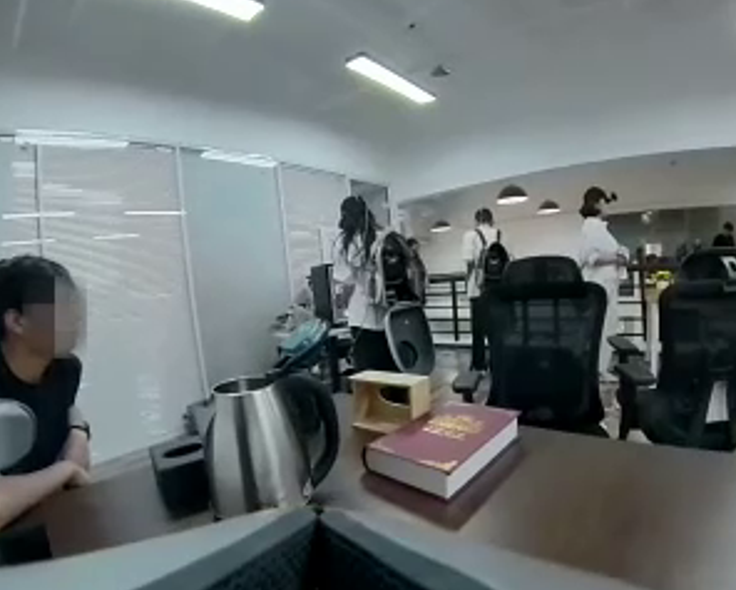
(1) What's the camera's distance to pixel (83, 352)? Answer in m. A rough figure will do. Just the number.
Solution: 2.2
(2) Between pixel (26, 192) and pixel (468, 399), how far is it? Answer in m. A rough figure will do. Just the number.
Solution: 2.9
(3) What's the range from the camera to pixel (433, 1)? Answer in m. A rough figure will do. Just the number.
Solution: 3.3
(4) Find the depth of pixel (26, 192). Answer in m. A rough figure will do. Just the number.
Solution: 1.9
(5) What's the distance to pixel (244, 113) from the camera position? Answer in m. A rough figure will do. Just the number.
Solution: 3.4
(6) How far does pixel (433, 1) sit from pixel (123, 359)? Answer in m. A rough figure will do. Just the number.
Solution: 4.3
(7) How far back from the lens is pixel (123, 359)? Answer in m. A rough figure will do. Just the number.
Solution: 2.4
